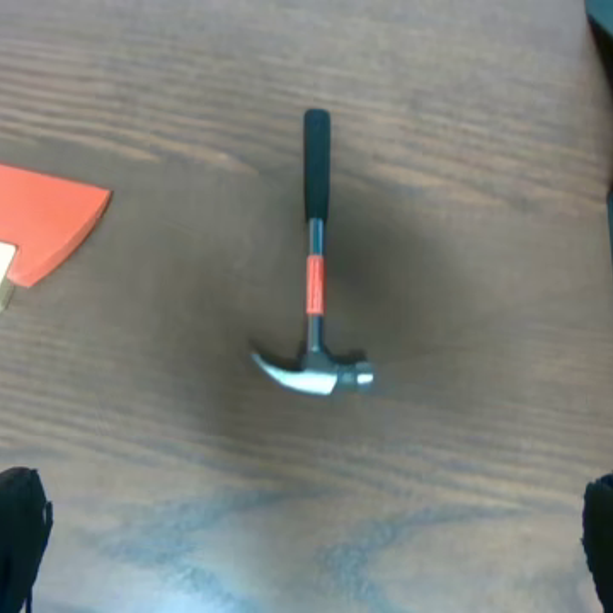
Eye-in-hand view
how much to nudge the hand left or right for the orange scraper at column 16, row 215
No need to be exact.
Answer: Left: 17 cm
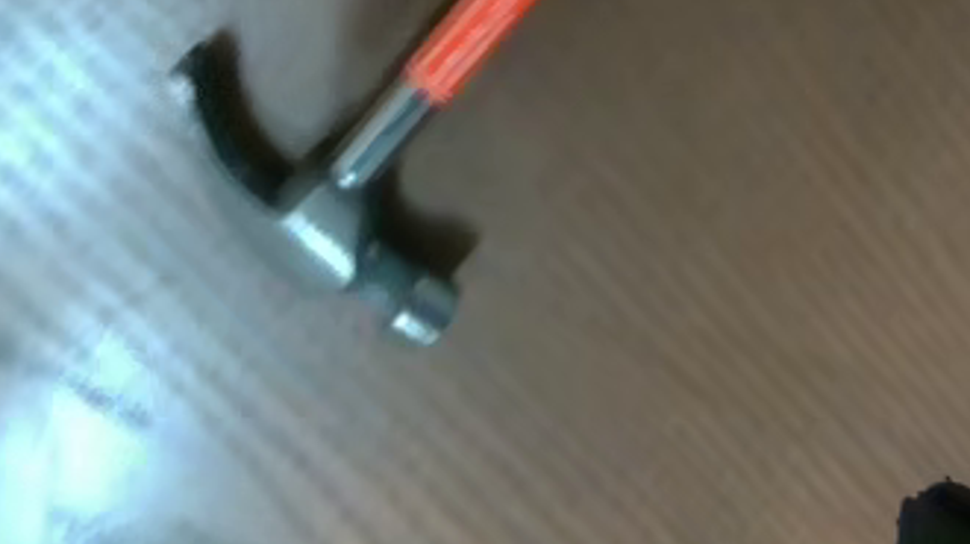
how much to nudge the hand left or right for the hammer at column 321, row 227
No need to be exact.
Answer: Left: 2 cm
